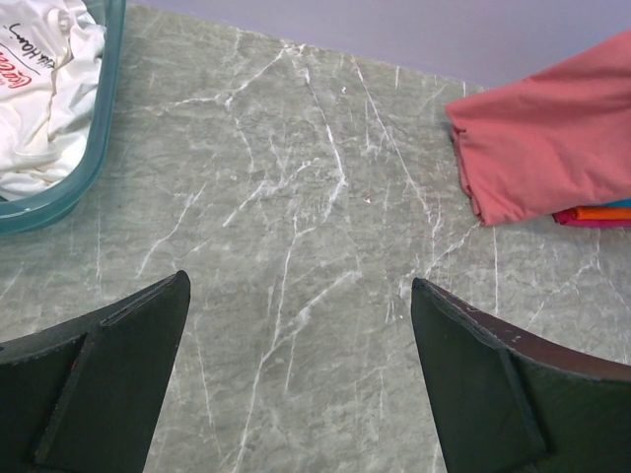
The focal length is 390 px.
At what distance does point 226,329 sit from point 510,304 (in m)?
0.38

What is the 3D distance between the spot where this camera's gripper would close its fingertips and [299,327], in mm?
266

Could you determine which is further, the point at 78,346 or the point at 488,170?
the point at 488,170

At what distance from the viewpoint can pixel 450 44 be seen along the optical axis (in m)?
0.66

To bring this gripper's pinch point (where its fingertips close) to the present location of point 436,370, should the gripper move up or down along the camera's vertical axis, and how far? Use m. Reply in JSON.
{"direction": "down", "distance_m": 0.023}

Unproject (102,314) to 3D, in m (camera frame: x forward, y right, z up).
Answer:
(0.102, -0.056, -0.020)

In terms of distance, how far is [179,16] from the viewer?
54.1 cm

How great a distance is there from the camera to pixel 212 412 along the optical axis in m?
0.34

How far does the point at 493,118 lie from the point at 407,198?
0.19 metres

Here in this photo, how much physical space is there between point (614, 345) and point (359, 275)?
1.375ft

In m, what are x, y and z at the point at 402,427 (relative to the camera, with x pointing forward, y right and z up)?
(0.396, 0.092, -0.195)

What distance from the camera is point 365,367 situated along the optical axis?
1.346ft

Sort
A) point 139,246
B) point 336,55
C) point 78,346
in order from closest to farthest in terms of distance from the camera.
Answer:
point 78,346 → point 139,246 → point 336,55

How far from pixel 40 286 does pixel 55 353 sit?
32.4 centimetres

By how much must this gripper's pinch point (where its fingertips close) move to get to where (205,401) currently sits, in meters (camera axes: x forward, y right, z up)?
(0.193, -0.091, -0.127)

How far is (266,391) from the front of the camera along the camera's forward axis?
0.36 meters

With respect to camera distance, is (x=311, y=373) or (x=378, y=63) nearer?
(x=311, y=373)

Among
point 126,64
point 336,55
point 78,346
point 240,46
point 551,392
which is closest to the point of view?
point 551,392

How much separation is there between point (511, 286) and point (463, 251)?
8.5cm

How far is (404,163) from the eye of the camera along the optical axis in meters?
0.57

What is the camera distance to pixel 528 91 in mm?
532

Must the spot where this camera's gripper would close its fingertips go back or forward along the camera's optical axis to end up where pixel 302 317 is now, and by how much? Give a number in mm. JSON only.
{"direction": "forward", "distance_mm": 261}

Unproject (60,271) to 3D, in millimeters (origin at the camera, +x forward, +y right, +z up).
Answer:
(347, -230, -29)

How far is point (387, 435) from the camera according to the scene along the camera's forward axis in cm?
38.7

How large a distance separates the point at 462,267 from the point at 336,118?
0.28 m

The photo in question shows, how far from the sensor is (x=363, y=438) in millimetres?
377

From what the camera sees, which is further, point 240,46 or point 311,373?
point 240,46
